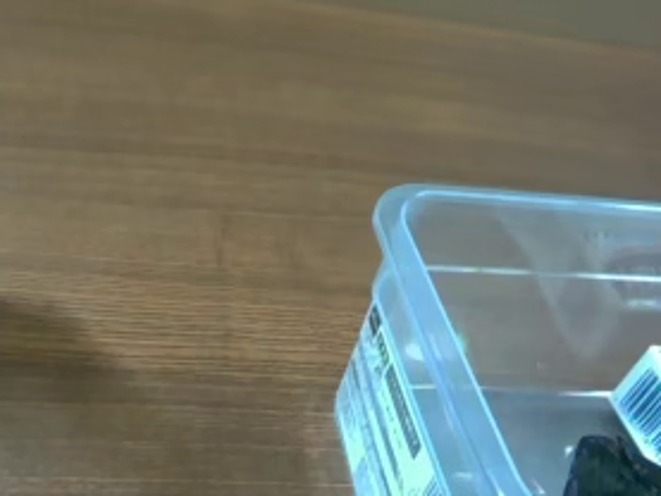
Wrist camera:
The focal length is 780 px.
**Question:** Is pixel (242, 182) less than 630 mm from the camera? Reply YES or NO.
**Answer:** YES

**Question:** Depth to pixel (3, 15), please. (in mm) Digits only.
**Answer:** 473

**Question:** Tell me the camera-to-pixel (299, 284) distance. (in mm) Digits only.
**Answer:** 361

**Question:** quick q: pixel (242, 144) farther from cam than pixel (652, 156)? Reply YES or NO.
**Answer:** NO

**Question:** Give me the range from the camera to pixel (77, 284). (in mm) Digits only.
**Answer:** 322

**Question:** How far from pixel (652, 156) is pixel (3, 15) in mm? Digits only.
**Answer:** 437

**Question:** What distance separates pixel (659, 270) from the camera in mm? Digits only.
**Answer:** 320

